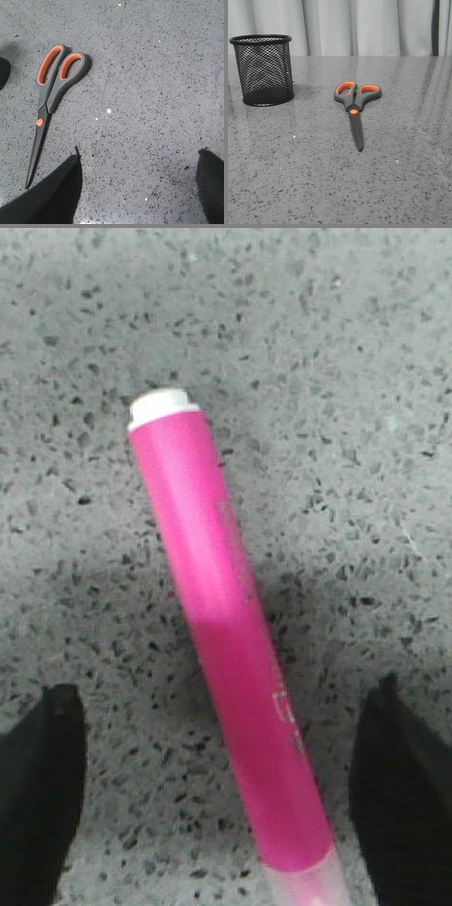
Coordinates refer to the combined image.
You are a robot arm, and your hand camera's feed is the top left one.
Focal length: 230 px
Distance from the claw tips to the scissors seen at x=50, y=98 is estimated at 0.228 m.
